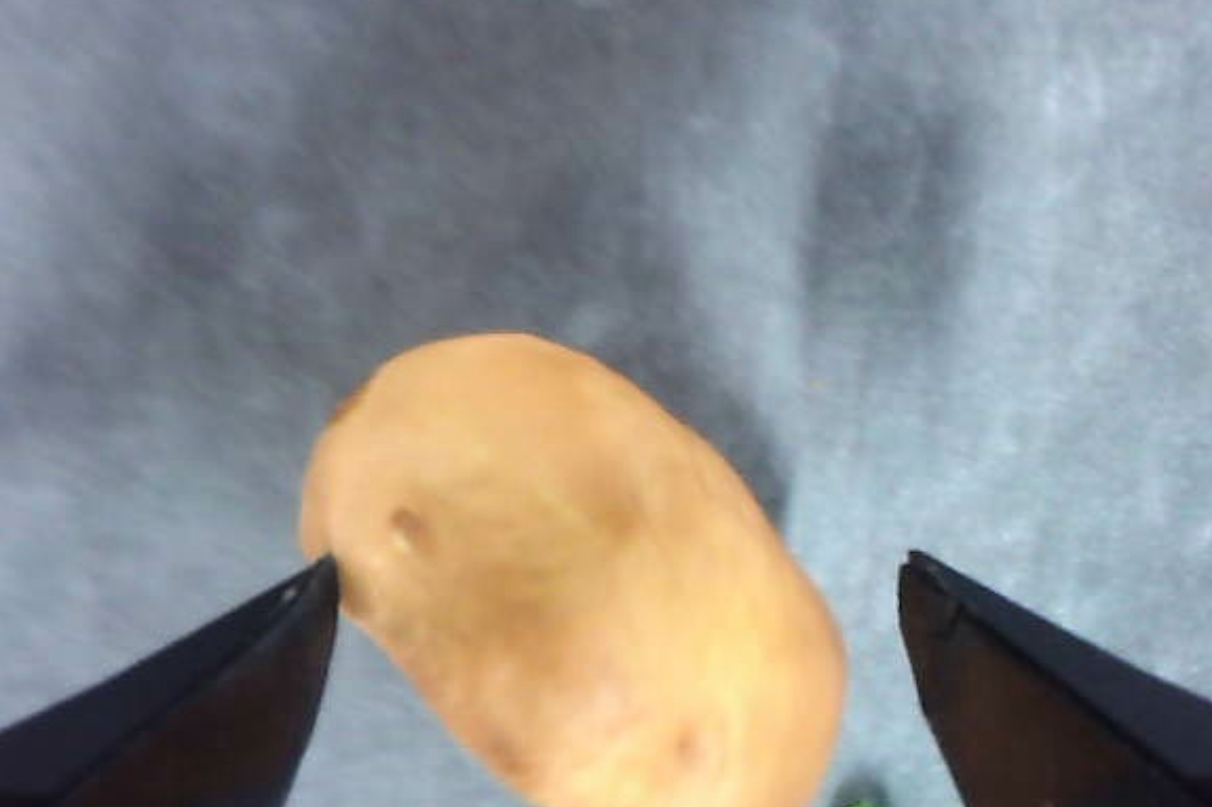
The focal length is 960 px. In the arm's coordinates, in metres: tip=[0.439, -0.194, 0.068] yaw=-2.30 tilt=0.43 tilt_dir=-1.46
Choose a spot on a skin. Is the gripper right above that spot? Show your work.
Skin: at (575, 605)
Spot straight below the gripper: (621, 587)
Gap right in the picture ≈ -0.008 m
Gap up in the picture ≈ 0.000 m
Picture right, in the arm's axes = (cos(yaw), sin(yaw)) = (cos(-2.30), sin(-2.30)) = (-0.666, -0.746)
Picture up, in the arm's axes = (-sin(yaw), cos(yaw)) = (0.746, -0.666)
Move = gap right × picture right + gap up × picture up = -0.008 × (-0.666, -0.746) + 0.000 × (0.746, -0.666) = (0.005, 0.006) m
Target = tip + move = (0.439, -0.194) + (0.005, 0.006) = (0.444, -0.188) m
Length of the move = √(0.005² + 0.006²) = 0.008 m
Lined up (within 0.02 m)? 0.008 < 0.02, so yes
